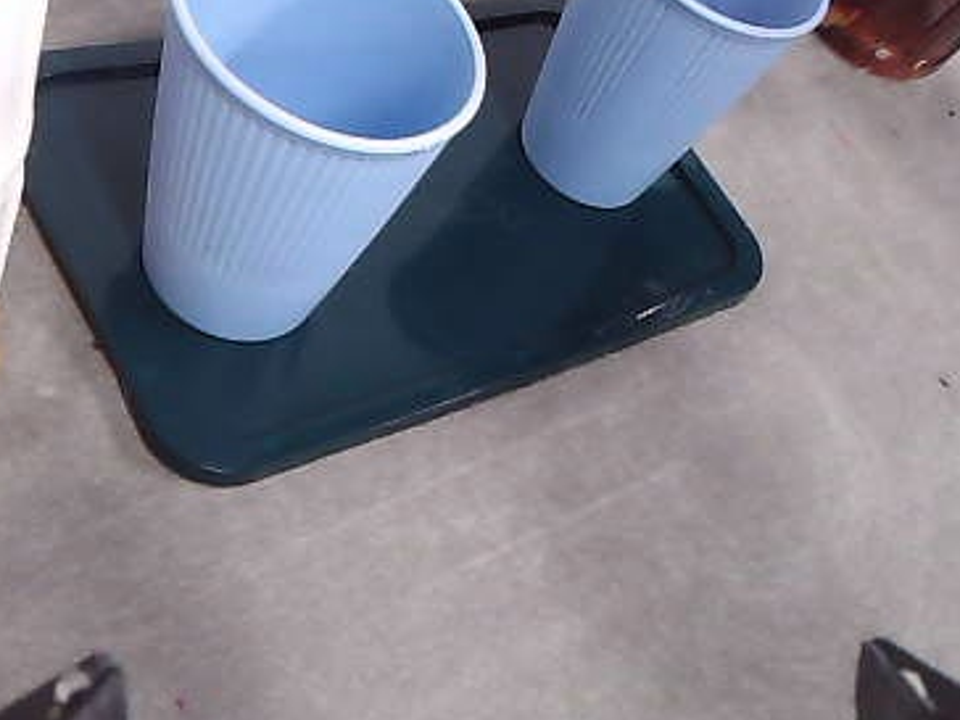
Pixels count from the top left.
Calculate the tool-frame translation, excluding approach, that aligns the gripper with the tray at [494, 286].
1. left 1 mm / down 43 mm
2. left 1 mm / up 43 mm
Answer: 1
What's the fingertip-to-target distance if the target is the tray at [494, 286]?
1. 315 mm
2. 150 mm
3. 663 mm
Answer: 1
